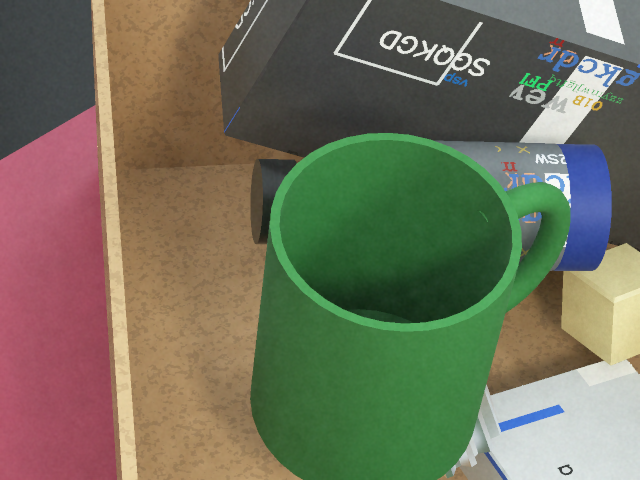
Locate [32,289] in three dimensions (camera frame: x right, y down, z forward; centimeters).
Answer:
(-11.8, 2.0, 85.3)

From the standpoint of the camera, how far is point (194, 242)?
2.868ft

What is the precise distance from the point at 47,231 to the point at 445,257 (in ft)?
0.779

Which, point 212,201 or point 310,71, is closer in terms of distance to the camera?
point 310,71

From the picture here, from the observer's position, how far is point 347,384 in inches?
25.52

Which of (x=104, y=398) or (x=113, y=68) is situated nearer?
(x=104, y=398)

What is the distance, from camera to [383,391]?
0.648 metres

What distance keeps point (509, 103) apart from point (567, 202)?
7.3cm

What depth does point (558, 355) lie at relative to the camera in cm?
82.8

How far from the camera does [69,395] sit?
806 millimetres

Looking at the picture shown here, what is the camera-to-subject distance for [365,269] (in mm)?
723

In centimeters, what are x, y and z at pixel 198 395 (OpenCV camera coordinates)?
(-4.7, 6.0, 80.4)

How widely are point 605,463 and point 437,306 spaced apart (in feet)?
0.283

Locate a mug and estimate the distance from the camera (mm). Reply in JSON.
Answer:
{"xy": [393, 265], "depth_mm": 720}

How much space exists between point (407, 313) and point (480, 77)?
8.8 centimetres

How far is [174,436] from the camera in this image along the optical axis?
787mm

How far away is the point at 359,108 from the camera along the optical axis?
75.0 centimetres

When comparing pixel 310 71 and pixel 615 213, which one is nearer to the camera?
pixel 310 71
